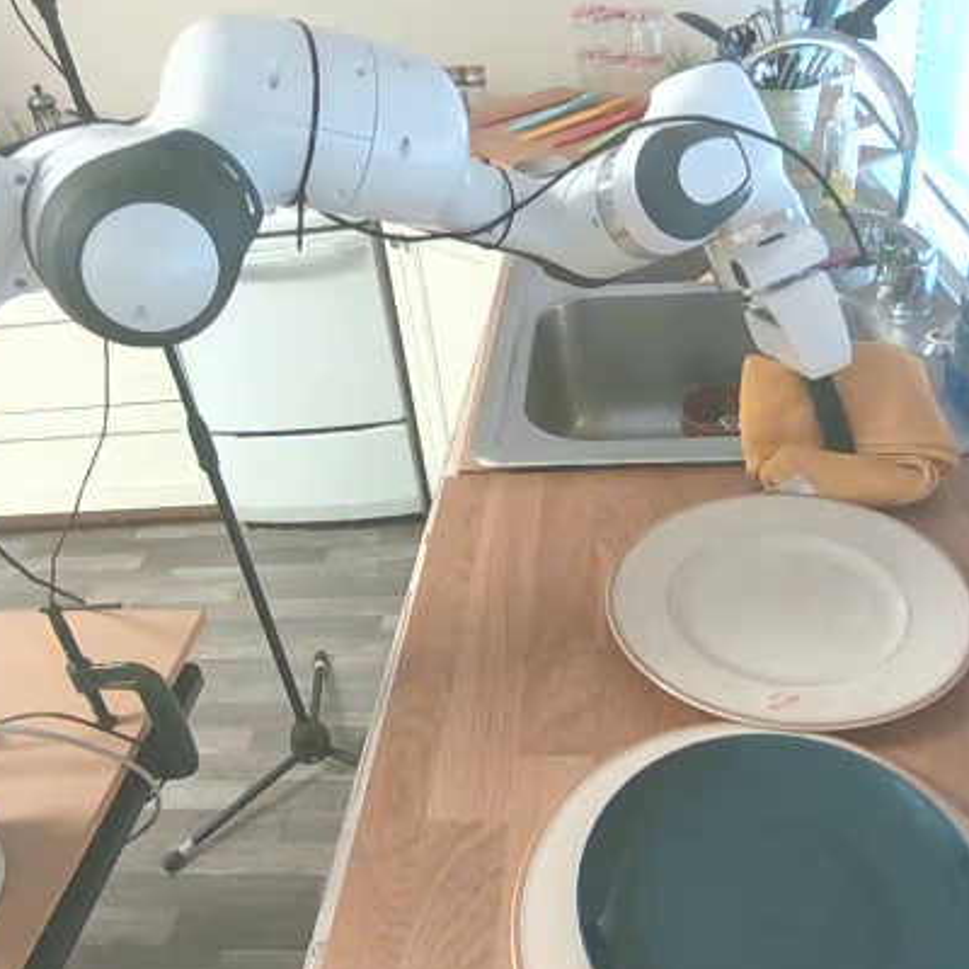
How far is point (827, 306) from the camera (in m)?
0.712
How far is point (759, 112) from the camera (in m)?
0.745
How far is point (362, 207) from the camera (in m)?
0.601
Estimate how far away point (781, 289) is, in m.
0.723
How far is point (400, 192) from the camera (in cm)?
59.4
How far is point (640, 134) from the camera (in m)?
0.711
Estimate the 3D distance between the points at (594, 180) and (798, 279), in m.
0.173
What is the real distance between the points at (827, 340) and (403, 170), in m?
0.344
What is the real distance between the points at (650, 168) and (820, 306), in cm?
16.5
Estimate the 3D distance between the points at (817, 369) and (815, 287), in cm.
6.2
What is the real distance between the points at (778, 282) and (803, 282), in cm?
1.8
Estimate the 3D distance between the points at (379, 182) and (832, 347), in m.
0.361
